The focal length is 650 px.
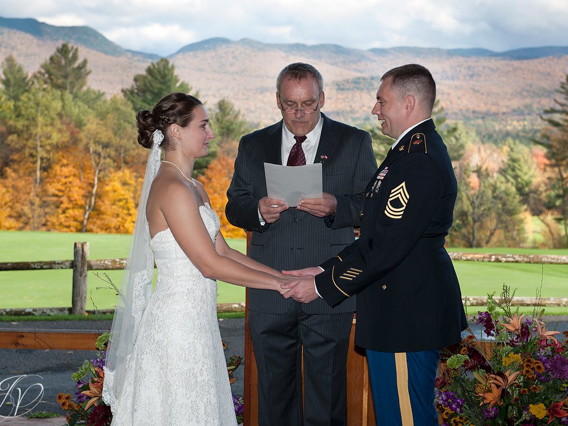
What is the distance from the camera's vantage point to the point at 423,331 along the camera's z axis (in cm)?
259

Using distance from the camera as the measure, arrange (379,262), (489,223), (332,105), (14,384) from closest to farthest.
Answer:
(379,262) < (14,384) < (489,223) < (332,105)

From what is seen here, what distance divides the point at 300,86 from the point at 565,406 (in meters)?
1.99

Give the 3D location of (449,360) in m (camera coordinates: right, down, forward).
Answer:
(0.78, 0.69, 3.03)

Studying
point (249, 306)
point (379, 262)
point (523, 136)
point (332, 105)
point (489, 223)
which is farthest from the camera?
point (332, 105)

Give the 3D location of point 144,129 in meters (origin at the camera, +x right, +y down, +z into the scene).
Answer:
(-0.65, -0.39, 3.03)

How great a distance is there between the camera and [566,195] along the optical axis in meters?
31.9

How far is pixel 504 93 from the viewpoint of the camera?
5433 cm

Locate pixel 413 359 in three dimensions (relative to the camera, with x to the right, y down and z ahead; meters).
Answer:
(0.52, 0.59, 2.60)

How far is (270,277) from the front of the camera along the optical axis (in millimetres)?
3096

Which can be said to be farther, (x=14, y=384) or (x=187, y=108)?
(x=14, y=384)

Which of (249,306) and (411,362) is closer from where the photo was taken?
(411,362)

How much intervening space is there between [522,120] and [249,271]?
4729cm

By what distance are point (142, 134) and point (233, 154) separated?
115 ft

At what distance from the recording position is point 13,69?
4043 centimetres

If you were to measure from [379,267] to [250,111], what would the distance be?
45.9m

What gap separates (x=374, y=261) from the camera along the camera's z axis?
2.56 m

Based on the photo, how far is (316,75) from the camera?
10.9ft

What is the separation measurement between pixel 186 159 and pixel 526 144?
41.2 m

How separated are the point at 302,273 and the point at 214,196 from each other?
104 feet

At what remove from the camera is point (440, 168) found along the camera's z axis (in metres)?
2.51

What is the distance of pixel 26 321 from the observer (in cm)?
931

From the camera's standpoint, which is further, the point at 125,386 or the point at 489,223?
the point at 489,223
